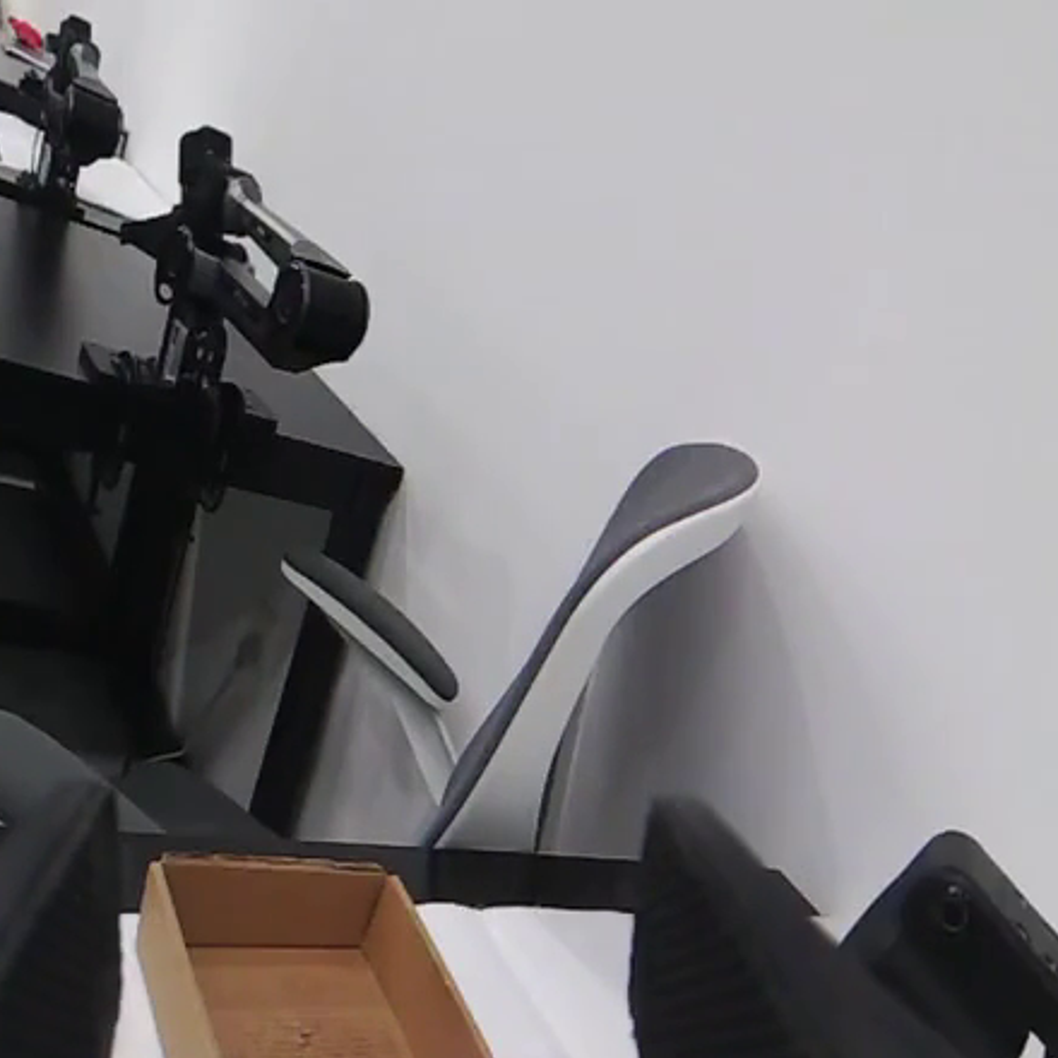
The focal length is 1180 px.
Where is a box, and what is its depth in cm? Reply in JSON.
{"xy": [188, 965], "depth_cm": 44.4}
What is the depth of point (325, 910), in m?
0.521
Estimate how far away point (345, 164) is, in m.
1.336
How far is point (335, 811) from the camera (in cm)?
112.9
